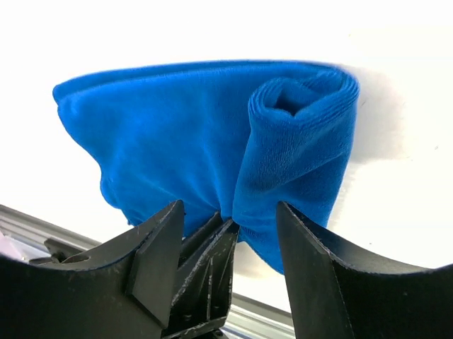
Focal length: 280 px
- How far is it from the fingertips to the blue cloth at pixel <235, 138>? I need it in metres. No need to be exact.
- About 0.05m.
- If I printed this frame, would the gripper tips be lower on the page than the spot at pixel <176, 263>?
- No.
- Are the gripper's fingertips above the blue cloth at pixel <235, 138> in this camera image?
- No.
